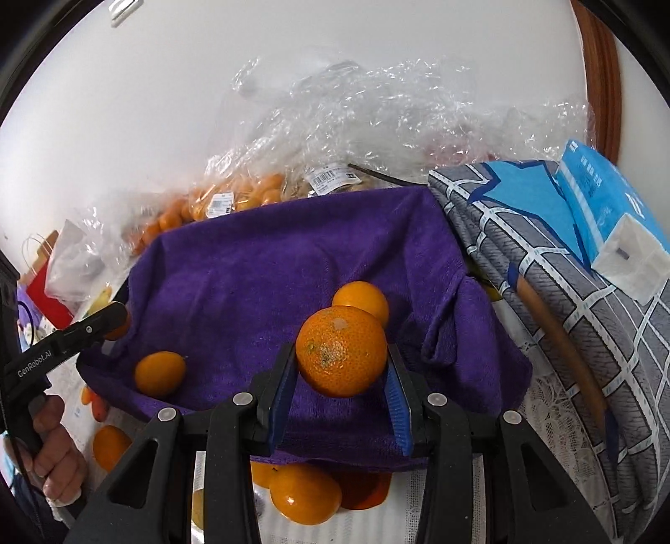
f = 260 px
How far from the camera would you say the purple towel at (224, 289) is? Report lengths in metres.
0.217 m
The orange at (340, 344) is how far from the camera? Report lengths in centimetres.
9.8 cm
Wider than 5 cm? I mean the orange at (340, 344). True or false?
false
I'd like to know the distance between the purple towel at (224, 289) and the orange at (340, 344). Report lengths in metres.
0.160 m
